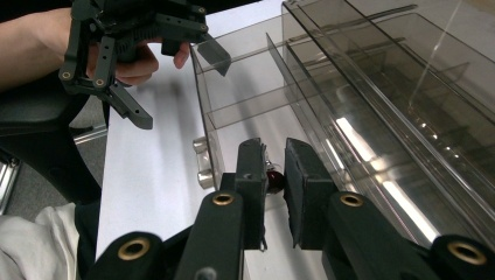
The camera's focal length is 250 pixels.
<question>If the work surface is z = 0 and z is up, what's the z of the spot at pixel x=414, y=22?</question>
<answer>2.3 in.</answer>
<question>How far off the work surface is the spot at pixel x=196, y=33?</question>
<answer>3.1 in.</answer>
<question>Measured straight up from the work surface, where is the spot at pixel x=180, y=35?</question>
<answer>3.2 in.</answer>
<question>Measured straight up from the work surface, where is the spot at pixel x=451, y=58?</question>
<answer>1.9 in.</answer>
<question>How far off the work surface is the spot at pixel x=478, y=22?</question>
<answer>0.0 in.</answer>
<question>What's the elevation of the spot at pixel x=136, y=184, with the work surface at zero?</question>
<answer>0.0 in.</answer>
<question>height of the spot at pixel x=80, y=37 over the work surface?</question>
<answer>4.6 in.</answer>
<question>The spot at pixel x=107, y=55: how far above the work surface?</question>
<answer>4.0 in.</answer>
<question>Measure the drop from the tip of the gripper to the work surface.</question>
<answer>4.4 in.</answer>
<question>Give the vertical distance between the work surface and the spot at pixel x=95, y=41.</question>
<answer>4.0 in.</answer>
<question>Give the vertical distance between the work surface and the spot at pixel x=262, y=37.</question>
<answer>3.3 in.</answer>
